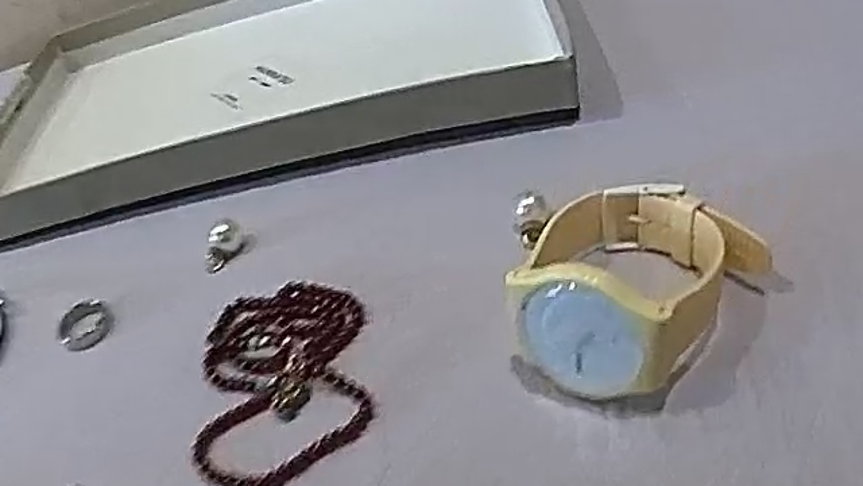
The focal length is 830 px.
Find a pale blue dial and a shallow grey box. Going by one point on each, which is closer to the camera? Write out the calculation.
Pale blue dial: at (581, 338), depth: about 21.5 cm
Shallow grey box: at (432, 33), depth: about 39.7 cm
Depths: 21.5 < 39.7
Answer: pale blue dial
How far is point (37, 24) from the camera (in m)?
0.533
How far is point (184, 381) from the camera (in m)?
0.271
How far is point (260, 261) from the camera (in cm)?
30.4
